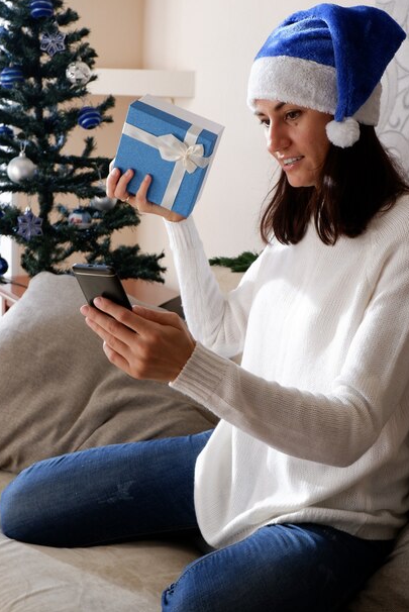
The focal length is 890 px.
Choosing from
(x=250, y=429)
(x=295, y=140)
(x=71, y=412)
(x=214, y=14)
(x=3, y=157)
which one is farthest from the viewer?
(x=214, y=14)

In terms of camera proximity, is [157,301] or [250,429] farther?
[157,301]

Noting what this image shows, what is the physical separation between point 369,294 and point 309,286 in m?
0.16

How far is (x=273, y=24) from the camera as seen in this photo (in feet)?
9.18

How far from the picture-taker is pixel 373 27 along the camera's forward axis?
144 cm

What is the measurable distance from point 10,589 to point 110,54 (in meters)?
2.61

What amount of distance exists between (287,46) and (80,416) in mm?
973

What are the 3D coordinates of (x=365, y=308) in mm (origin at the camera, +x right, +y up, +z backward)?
(251, -4, -1387)

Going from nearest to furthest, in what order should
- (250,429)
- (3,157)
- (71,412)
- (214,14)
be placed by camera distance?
(250,429), (71,412), (3,157), (214,14)

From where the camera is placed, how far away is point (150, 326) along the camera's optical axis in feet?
3.97

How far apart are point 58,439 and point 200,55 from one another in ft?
5.87

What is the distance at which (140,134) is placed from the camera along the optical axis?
1.60 metres

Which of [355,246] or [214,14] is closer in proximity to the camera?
[355,246]

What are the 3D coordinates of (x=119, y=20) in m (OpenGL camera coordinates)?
(-0.34, 1.16, -3.59)

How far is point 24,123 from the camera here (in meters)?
2.62

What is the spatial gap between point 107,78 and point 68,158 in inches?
28.9

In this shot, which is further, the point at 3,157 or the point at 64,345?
the point at 3,157

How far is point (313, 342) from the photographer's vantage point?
1.45 m

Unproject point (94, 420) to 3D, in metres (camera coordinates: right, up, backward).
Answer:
(-0.25, -0.26, -2.01)

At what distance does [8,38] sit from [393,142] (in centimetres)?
120

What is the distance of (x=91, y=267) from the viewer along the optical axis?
129cm

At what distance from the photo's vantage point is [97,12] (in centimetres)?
353

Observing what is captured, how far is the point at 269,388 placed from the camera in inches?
49.4
